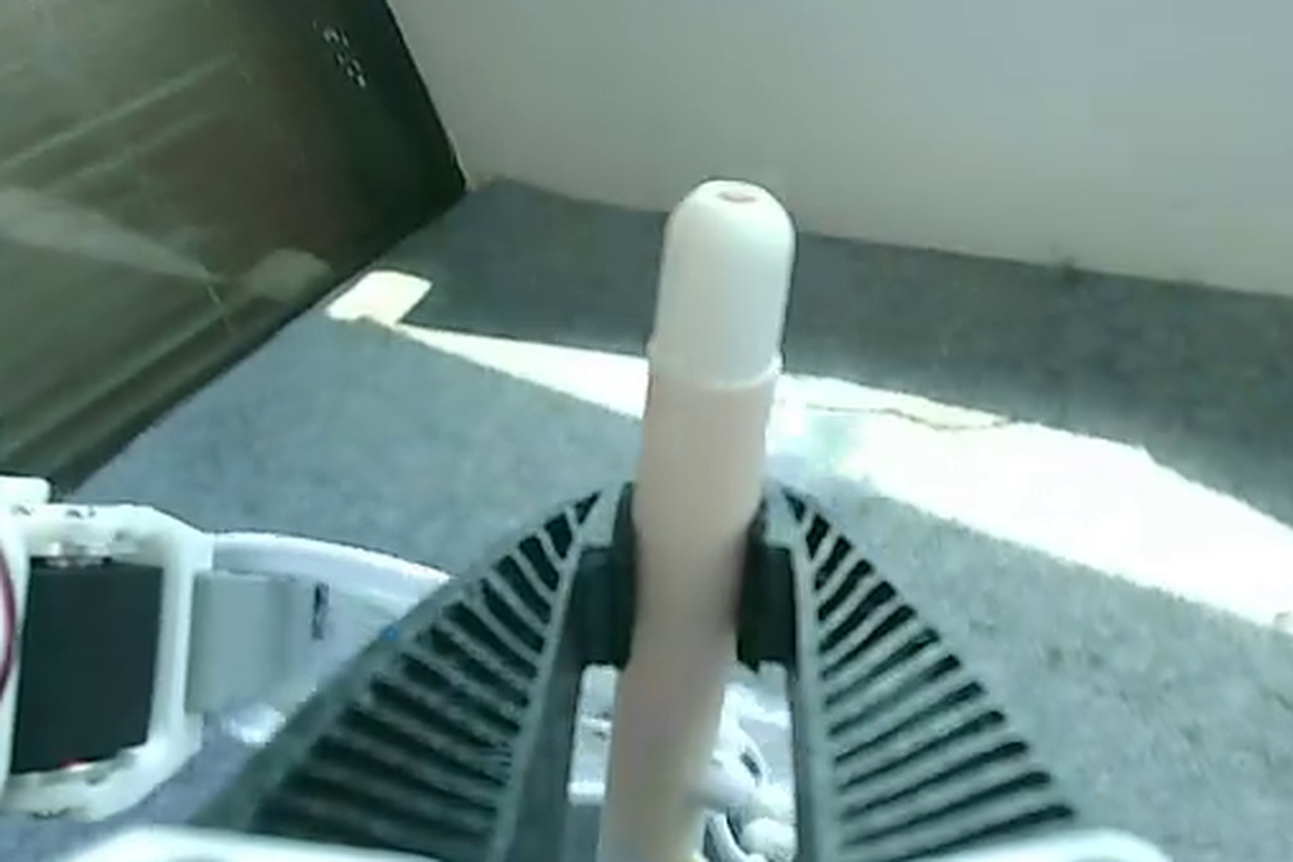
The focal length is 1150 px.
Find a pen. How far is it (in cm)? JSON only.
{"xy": [705, 399], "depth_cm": 11.8}
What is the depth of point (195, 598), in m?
0.214
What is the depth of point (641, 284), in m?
0.676
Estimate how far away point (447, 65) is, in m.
0.783
